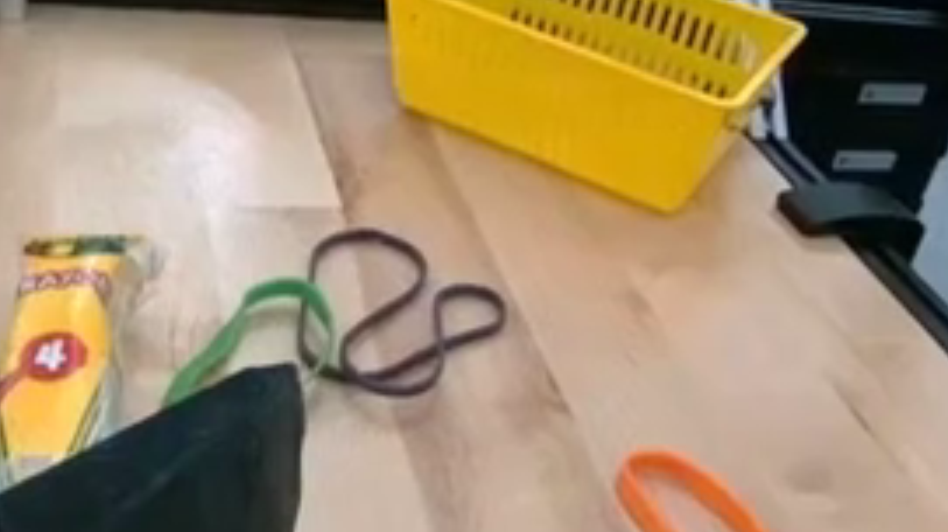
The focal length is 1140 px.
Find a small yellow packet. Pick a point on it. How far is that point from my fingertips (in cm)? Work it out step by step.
Where the fingertips would meet: at (694, 421), depth ≈ 11.0 cm
Small yellow packet: at (57, 390), depth ≈ 25.5 cm
Forward = object depth − fingertip depth = 25.5 − 11.0 = 14.5 cm
Right of the fingertips ≈ -13.0 cm
Down from the fingertips ≈ 1.9 cm
Straight-line distance = √(forward² + right² + down²) = √(14.5² + (-13.0)² + 1.9²) = 19.6 cm
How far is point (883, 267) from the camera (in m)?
0.44
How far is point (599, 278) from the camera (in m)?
0.39
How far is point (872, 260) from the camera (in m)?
0.44
